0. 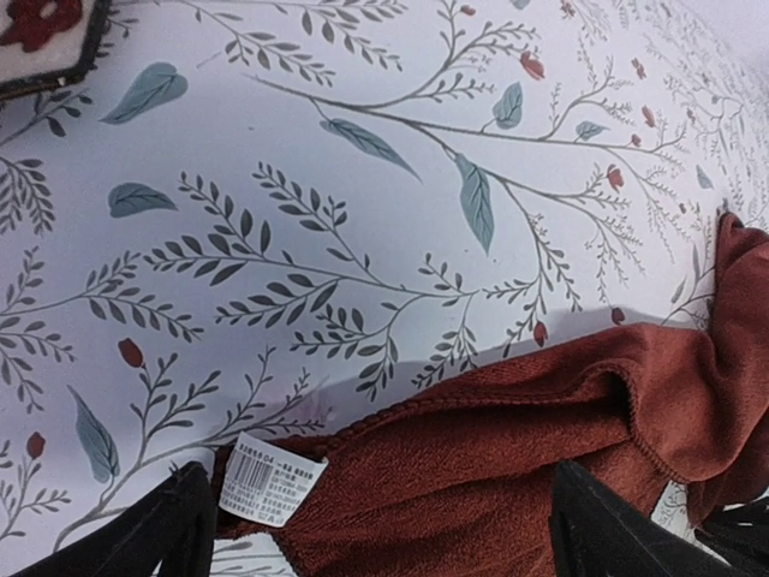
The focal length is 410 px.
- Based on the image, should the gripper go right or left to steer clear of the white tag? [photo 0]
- Right
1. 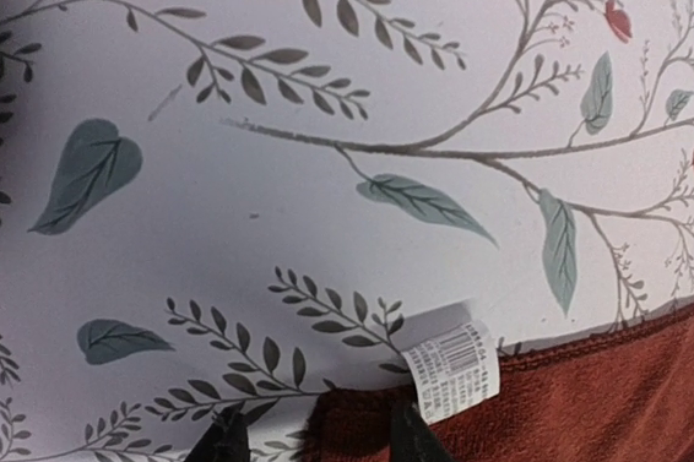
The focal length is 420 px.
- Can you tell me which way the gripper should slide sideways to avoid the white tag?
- Left
